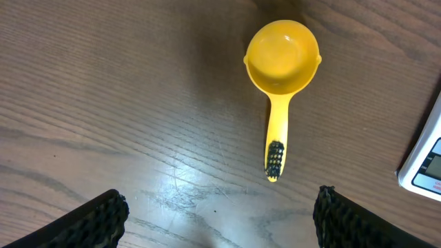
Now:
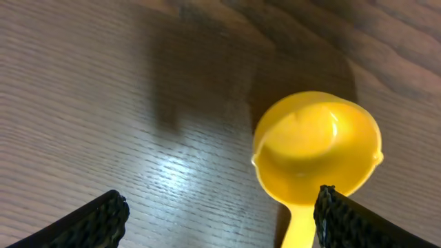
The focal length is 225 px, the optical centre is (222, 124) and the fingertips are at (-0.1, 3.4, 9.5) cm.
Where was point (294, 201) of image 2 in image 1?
[272, 92]
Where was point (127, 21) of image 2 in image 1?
out of view
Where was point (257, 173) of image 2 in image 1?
[247, 69]
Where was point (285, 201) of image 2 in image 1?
[267, 91]
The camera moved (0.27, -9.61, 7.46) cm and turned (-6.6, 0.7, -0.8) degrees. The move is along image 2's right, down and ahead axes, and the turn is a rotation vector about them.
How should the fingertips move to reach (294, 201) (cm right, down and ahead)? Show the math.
In image 1: (272, 92)
Lens distortion: small
With the camera's turn undone = (272, 92) rotated by (6.6, -0.7, 0.8) degrees = (271, 66)
Shift in y = 66 - 201 = -135 px
Pixels from centre = 66 - 124 = -58 px
Depth = (focal length × move down - pixels from centre × move ahead) / shift = (225 × (-9.61) - (-58) × 7.46) / (-135) = (-2162.25 - (-432.68)) / (-135) = -1729.57 / (-135) = 12.8 cm
Right of the camera = (x - centre x) × depth / focal length = (294 - 222) × 12.8 / 225 = 4.1 cm
Down from the camera = (y - centre y) × depth / focal length = (201 - 124) × 12.8 / 225 = 4.4 cm
From the fingertips = (right, down, depth) - fingertips = (4.1, 4.4, 12.8) - (-0.1, 3.4, 9.5) = (4.2, 1.0, 3.3) cm
Is that point where the fingertips would close? no
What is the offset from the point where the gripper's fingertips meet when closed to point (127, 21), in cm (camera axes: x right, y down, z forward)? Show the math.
In image 1: out of view, so can't triangulate
Estimated depth ≈ 12.7 cm
Right of the camera = (x - centre x) × depth / focal length = (127 - 222) × 12.7 / 225 = -5.4 cm
Down from the camera = (y - centre y) × depth / focal length = (21 - 124) × 12.7 / 225 = -5.8 cm
From the fingertips = (right, down, depth) - fingertips = (-5.4, -5.8, 12.7) - (-0.1, 3.4, 9.5) = (-5.3, -9.2, 3.2) cm
Is that point where the fingertips would close? no
